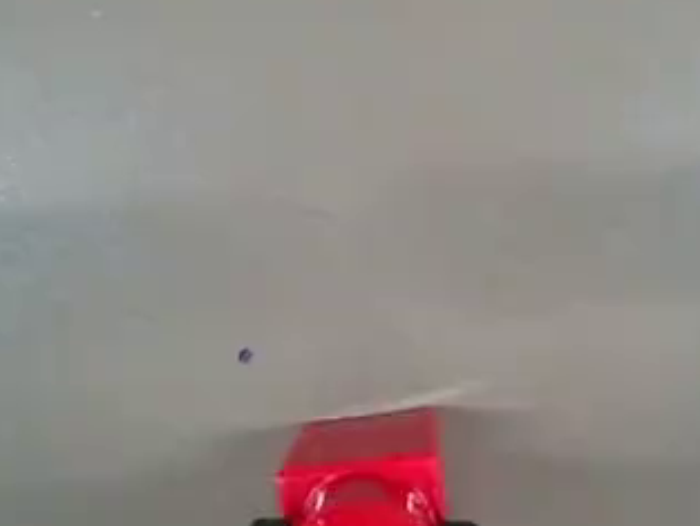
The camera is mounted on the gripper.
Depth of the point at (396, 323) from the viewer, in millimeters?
198 millimeters
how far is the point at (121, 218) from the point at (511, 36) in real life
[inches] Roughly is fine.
4 inches
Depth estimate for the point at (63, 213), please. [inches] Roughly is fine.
8 inches
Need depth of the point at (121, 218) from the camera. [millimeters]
202 millimeters
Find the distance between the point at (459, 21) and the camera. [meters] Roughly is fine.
0.19 meters
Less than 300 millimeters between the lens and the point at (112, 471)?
Yep
